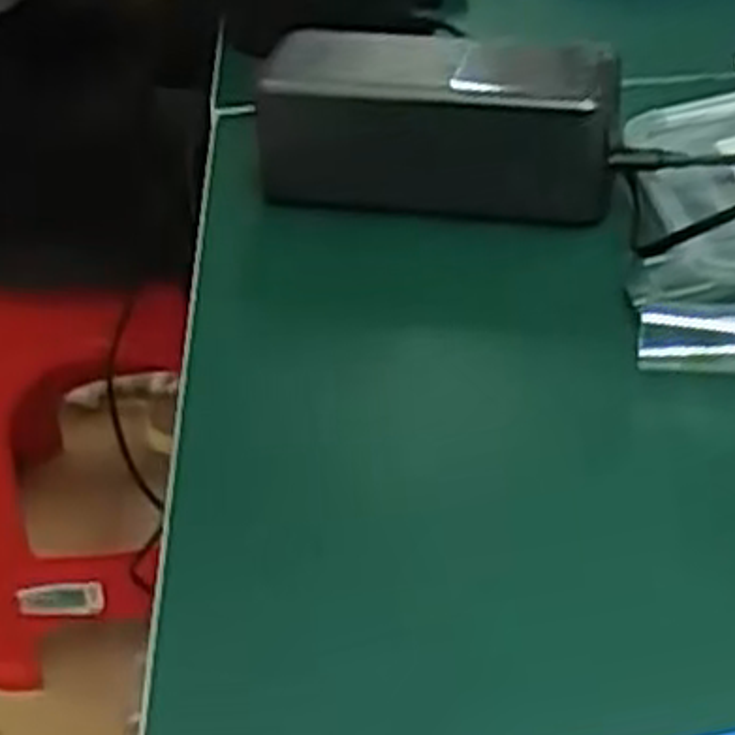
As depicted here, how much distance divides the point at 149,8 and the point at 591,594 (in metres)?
0.58

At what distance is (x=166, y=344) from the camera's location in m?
1.10

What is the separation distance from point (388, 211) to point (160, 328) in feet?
1.96

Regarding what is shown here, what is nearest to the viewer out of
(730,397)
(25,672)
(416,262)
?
(730,397)

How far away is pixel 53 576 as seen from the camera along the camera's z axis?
1257 millimetres

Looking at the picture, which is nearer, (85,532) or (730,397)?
(730,397)

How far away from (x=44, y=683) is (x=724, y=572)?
100.9 centimetres

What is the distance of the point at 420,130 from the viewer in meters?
0.49

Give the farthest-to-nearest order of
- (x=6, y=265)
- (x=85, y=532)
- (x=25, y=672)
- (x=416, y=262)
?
(x=85, y=532)
(x=25, y=672)
(x=6, y=265)
(x=416, y=262)

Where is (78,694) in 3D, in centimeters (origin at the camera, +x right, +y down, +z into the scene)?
(-27.9, 31.5, 134.0)

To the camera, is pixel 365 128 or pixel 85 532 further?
pixel 85 532

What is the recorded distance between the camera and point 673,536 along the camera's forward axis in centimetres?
46.4

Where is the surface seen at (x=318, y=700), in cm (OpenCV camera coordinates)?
(-1.8, 12.5, 51.9)

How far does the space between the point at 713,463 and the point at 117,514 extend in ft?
3.79

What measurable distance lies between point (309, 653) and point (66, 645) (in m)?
0.87

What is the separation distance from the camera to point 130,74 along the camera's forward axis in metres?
1.00

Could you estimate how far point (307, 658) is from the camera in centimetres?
51.9

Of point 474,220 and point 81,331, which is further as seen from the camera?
point 81,331

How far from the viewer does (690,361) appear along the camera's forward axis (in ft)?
1.40

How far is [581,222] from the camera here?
1.627 feet

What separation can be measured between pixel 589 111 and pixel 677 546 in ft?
0.50

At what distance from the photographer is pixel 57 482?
5.146 feet

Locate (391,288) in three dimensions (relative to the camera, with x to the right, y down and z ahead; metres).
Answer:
(0.009, -0.028, 0.479)
